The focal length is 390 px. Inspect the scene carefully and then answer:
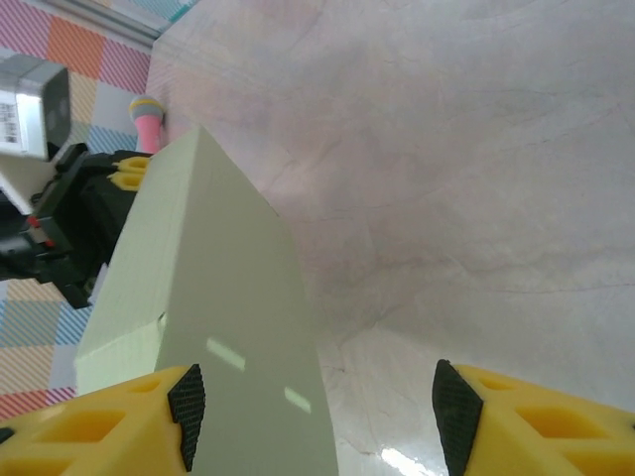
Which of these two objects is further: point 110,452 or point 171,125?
point 171,125

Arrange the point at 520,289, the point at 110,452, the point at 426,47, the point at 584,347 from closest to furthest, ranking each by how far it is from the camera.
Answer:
the point at 110,452 < the point at 584,347 < the point at 520,289 < the point at 426,47

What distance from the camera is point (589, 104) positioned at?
181 mm

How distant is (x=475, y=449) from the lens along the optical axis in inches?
2.77

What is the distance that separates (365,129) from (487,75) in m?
0.09

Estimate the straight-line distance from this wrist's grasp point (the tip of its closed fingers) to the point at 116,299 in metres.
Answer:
0.09

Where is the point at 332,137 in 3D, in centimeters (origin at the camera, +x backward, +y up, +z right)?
(-31.7, 8.3, 1.6)

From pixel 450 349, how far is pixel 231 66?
416mm

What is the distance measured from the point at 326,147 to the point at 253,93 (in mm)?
156

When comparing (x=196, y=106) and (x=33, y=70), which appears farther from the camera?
(x=196, y=106)

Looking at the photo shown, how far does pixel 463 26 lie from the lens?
0.24 meters

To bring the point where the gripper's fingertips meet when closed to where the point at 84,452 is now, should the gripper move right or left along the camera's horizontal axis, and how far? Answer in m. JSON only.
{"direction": "left", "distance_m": 0.036}

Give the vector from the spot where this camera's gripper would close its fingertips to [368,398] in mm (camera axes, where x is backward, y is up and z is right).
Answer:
(-164, -70, 35)

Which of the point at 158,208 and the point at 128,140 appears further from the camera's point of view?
the point at 128,140

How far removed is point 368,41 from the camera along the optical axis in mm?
299

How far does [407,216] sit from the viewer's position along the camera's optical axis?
0.827 ft

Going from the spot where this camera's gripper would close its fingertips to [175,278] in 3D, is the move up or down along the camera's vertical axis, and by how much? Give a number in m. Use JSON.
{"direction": "up", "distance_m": 0.022}

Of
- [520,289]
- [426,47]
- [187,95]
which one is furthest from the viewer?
[187,95]

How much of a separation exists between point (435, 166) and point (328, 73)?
0.15 m

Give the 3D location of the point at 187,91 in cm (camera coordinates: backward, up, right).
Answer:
(-58.4, 22.2, -18.9)

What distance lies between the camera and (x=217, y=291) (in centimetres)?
15.6

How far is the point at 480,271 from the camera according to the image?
0.692ft

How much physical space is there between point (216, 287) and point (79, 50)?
79.5 cm

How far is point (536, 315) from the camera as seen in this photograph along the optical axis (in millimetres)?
187

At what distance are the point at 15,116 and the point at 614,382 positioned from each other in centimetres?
29.4

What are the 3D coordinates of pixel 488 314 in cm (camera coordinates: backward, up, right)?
(-20.5, -4.0, 9.3)

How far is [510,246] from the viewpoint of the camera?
0.20 m
